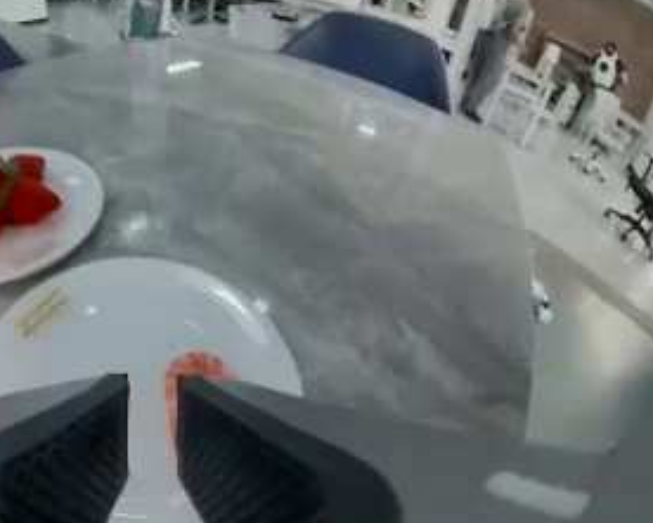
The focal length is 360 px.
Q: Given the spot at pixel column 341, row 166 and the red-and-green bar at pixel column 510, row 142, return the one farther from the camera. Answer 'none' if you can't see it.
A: none
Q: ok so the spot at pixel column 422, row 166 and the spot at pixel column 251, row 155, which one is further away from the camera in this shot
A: the spot at pixel column 422, row 166
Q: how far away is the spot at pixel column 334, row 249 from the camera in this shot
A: 268 mm
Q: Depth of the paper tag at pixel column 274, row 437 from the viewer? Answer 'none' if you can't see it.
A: none
